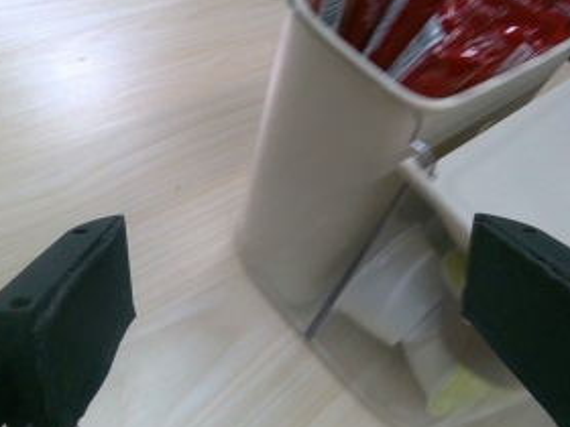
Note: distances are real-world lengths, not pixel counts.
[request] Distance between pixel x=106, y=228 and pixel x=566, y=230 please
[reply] The straight-line distance between pixel x=106, y=228 and pixel x=566, y=230 is 5.1 in.
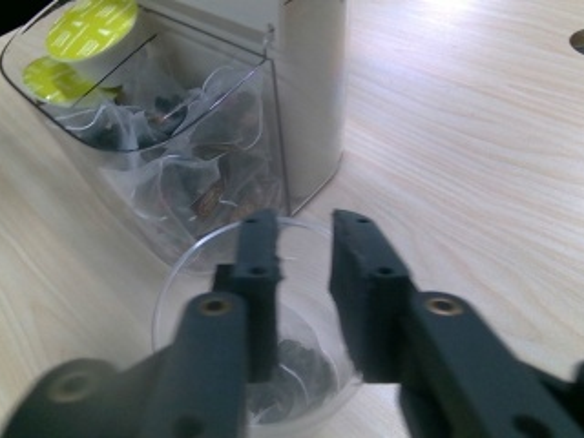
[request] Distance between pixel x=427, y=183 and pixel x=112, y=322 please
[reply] The straight-line distance between pixel x=427, y=183 and pixel x=112, y=322 is 8.6 in.
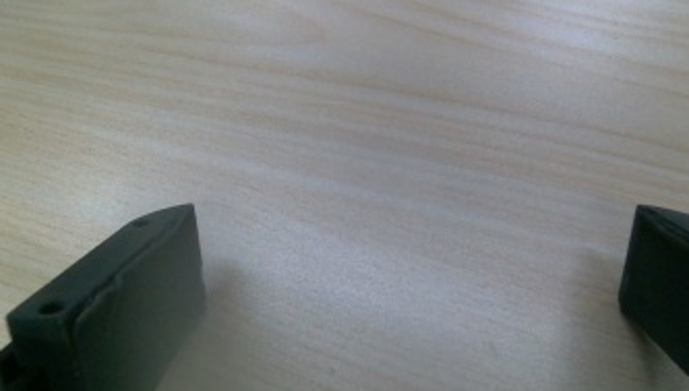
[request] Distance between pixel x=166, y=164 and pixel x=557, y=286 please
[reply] The straight-line distance between pixel x=166, y=164 and pixel x=557, y=286 is 4.2 in.
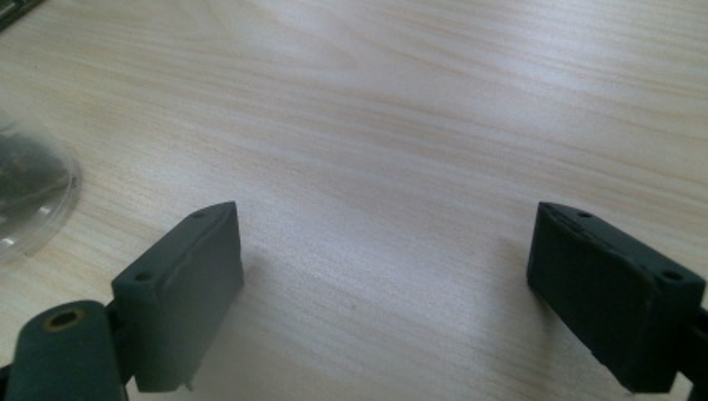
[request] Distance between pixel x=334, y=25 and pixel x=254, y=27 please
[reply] The straight-line distance between pixel x=334, y=25 and pixel x=254, y=27 is 1.4 in.
